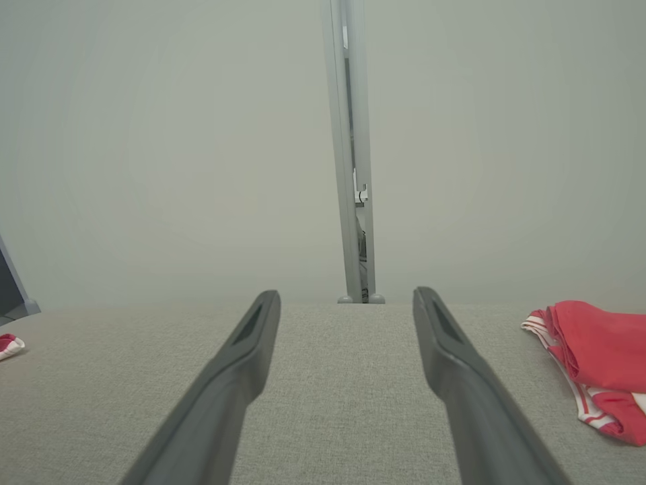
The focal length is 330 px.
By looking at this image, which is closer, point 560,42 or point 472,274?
point 560,42

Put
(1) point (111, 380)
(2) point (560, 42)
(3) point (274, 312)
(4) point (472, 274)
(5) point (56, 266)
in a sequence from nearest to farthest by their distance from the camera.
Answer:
(3) point (274, 312), (1) point (111, 380), (2) point (560, 42), (4) point (472, 274), (5) point (56, 266)

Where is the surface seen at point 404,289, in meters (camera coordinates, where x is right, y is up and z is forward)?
(0.189, -0.109, 0.759)

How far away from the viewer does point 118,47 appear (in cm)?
72.3

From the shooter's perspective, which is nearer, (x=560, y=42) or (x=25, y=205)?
(x=560, y=42)

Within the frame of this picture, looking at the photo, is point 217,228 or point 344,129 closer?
point 344,129

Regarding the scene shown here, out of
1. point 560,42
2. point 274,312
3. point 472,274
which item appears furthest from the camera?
point 472,274

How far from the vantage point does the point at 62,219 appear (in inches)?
34.51

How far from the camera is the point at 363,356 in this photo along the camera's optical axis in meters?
0.344

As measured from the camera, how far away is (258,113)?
70.9 centimetres

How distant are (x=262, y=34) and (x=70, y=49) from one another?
16.79 inches

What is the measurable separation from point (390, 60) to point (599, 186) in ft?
1.524

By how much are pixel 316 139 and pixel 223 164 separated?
21.6 centimetres

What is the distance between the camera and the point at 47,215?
0.882 meters

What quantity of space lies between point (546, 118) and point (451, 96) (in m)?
0.178

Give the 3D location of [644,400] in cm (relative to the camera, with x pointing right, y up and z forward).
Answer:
(25.3, -12.3, 22.9)

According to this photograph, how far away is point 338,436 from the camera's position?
248mm

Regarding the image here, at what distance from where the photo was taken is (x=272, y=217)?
76.6 cm

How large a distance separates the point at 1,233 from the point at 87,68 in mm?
542

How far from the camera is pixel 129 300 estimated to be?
35.96 inches

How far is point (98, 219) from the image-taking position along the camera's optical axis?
855 mm

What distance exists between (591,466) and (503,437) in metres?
0.240

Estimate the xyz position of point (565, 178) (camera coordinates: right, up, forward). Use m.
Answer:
(0.466, 0.125, 0.614)
